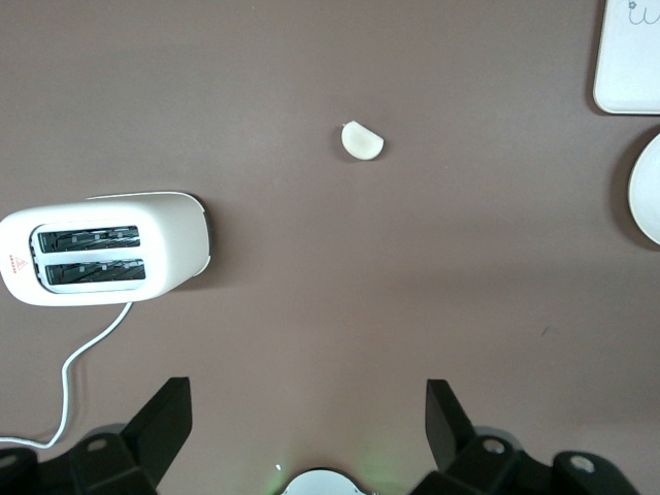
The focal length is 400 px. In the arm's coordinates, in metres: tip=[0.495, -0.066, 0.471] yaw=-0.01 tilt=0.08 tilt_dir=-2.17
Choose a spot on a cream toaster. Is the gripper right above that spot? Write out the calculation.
Cream toaster: pixel (103, 249)
Spot straight below the gripper: (340, 245)
Error right in the image ≈ -0.297 m
Error up in the image ≈ 0.020 m
Image right, in the arm's axes = (cos(yaw), sin(yaw)) = (cos(-0.01), sin(-0.01)) = (1.000, -0.010)
Image up, in the arm's axes = (-sin(yaw), cos(yaw)) = (0.010, 1.000)
Move = error right × image right + error up × image up = -0.297 × (1.000, -0.010) + 0.020 × (0.010, 1.000) = (-0.297, 0.023) m
New position = tip + move = (0.495, -0.066) + (-0.297, 0.023) = (0.198, -0.043) m
Length of the move = √((-0.297)² + 0.023²) = 0.298 m
Lined up (within 0.02 m)? 0.298 ≥ 0.02, so no
